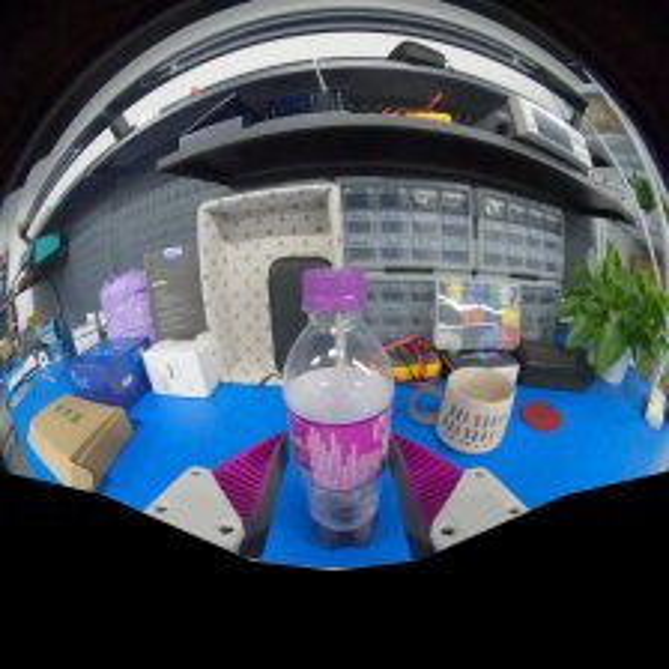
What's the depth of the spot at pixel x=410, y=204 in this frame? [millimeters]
About 436 mm.

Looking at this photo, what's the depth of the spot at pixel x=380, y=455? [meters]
About 0.134 m.

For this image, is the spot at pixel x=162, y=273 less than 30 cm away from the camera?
No.

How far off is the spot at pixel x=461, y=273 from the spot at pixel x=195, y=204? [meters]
About 0.724 m.

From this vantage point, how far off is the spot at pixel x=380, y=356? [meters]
About 0.125 m.

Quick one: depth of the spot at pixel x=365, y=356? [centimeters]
About 11.8 cm.

